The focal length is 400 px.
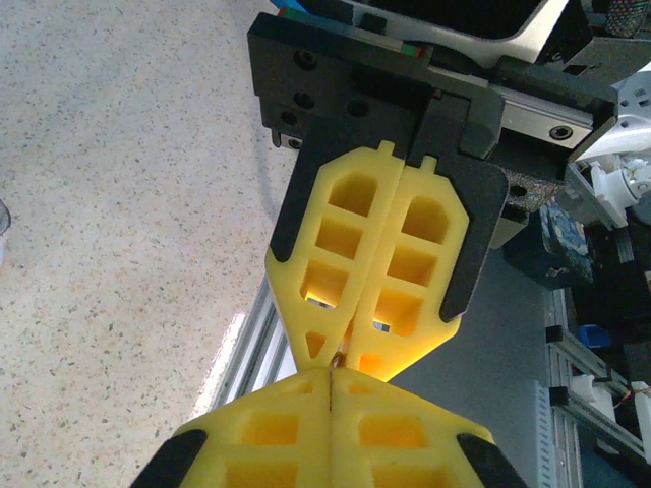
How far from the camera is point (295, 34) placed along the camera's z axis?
0.103 m

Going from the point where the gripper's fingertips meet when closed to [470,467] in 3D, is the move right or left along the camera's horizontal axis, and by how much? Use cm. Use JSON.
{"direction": "right", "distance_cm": 1.9}

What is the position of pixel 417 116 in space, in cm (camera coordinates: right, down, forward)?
(2.4, -3.3, 10.3)

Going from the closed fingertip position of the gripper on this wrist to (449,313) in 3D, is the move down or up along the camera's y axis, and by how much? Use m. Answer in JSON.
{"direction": "up", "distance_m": 0.018}

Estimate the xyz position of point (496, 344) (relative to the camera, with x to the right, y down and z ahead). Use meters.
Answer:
(0.261, 0.154, 0.600)

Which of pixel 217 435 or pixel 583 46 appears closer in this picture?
pixel 217 435

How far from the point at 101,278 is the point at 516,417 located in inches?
22.53

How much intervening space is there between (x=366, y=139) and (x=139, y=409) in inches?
11.11

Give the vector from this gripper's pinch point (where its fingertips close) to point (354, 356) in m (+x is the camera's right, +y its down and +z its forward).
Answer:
(0.006, -0.007, 0.001)

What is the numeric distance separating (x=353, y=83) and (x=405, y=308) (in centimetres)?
6.1

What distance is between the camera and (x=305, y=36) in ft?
0.338

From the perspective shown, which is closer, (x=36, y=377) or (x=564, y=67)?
(x=564, y=67)

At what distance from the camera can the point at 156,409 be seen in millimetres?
295

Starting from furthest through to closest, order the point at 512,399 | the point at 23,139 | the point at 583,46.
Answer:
the point at 512,399
the point at 23,139
the point at 583,46

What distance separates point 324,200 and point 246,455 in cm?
5.8

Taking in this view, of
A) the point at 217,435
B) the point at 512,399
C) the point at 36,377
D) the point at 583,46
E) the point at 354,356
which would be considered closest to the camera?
the point at 217,435

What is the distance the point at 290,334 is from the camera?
9.5 cm

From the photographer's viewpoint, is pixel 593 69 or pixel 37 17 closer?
pixel 593 69

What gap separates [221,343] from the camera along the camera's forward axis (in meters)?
0.343

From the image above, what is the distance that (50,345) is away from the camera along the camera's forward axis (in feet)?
0.884

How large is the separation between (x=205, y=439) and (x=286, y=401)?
17 mm

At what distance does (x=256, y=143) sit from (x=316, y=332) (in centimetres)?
38.2

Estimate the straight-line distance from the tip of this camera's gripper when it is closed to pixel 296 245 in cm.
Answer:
3.5

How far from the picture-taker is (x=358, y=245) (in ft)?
0.312

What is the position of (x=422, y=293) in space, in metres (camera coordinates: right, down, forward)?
(0.023, 0.012, 0.094)

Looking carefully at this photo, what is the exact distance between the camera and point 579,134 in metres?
0.109

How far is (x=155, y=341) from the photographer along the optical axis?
1.022 ft
